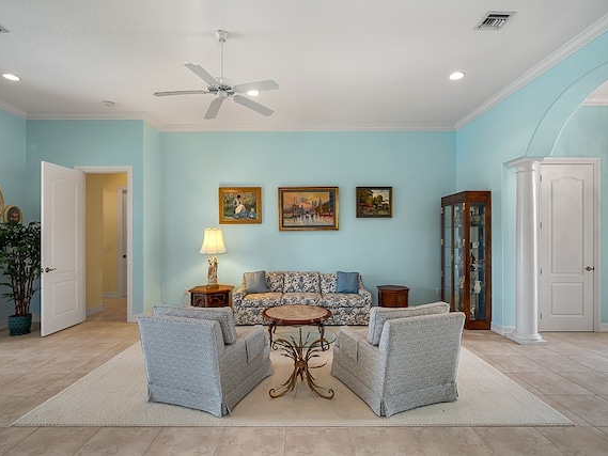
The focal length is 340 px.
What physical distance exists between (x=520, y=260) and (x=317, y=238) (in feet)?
10.2

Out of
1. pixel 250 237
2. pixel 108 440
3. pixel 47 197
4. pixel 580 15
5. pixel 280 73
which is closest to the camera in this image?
pixel 108 440

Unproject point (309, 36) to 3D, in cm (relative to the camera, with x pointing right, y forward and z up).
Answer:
(5, 329, 186)

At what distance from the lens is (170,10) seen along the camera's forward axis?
2893 millimetres

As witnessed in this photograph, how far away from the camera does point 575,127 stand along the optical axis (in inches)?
198

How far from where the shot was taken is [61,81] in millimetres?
4338

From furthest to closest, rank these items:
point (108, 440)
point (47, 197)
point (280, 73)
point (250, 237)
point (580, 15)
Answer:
point (250, 237), point (47, 197), point (280, 73), point (580, 15), point (108, 440)

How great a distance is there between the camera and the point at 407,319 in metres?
2.64

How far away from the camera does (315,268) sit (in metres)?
6.11

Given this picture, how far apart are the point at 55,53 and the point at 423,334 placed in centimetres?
467

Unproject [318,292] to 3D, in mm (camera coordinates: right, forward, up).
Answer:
(260, 5804, -1104)

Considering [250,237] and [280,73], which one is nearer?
[280,73]

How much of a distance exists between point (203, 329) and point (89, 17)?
293 centimetres

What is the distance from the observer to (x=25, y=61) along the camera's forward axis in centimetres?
382

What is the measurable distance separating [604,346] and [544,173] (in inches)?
97.5

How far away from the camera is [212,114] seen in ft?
12.3

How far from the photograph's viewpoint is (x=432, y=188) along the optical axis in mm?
6171

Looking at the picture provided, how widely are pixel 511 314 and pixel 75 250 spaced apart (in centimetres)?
667

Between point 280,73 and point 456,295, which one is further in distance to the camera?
point 456,295

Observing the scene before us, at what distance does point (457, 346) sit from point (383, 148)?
4101 millimetres

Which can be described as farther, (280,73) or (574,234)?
(574,234)

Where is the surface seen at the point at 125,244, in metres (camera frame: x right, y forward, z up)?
(-4.18, 7.91, -0.38)

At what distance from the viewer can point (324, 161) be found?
6128 millimetres
